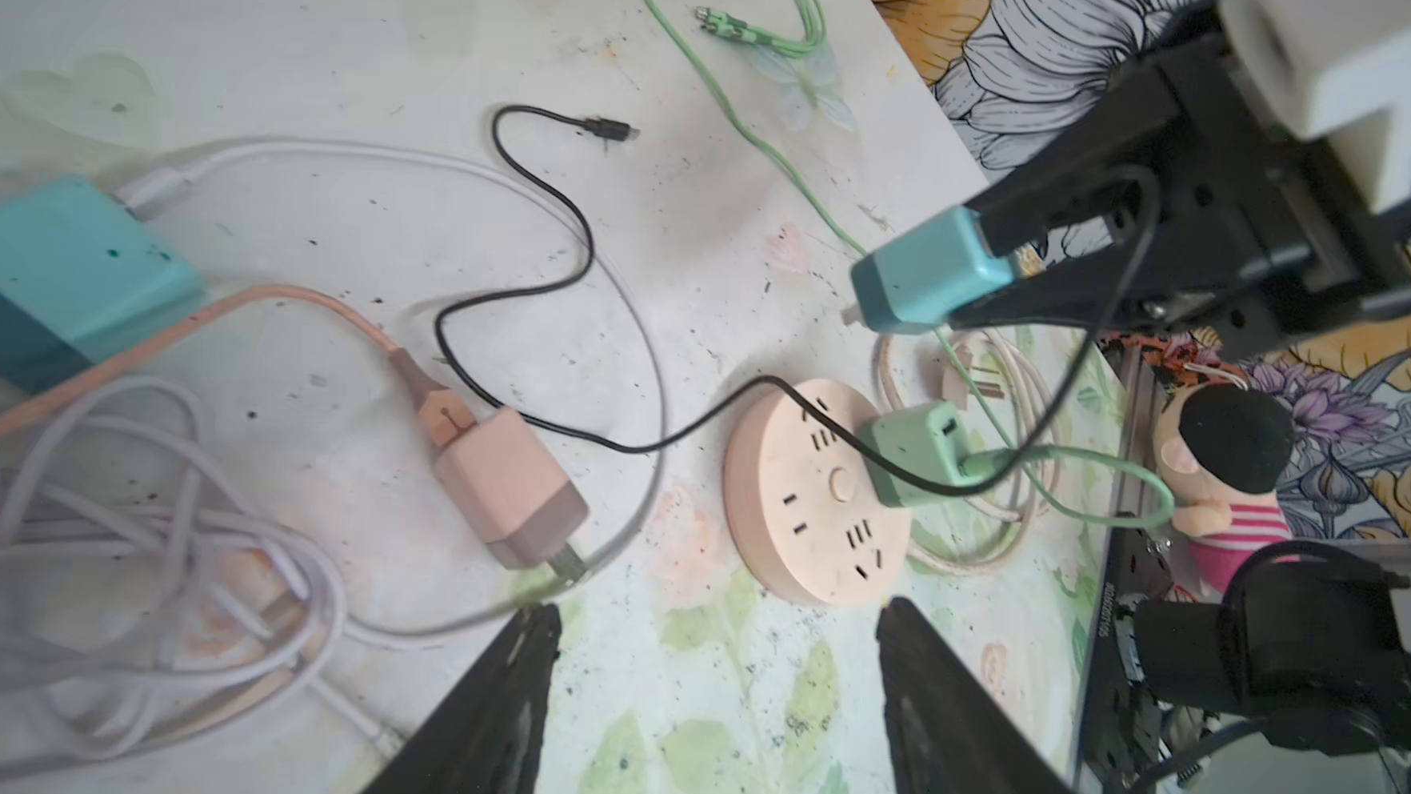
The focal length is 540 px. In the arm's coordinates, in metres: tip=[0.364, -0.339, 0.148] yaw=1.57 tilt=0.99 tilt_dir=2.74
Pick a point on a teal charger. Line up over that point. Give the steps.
Teal charger: at (79, 282)
Going straight down, the gripper lands at: (524, 610)
Offset right in the image ~ -0.133 m
Offset up in the image ~ 0.077 m
Image right, in the arm's axes = (cos(yaw), sin(yaw)) = (cos(1.57), sin(1.57)) = (0.001, 1.000)
Image up, in the arm's axes = (-sin(yaw), cos(yaw)) = (-1.000, 0.001)
Move = offset right * image right + offset up * image up = -0.133 * (0.001, 1.000) + 0.077 * (-1.000, 0.001) = (-0.077, -0.133) m
Goal = tip + move = (0.364, -0.339) + (-0.077, -0.133) = (0.287, -0.472) m
Length of the move = sqrt((-0.077)**2 + (-0.133)**2) = 0.154 m
Lined up already (within 0.02 m)? 0.154 >= 0.02, so no
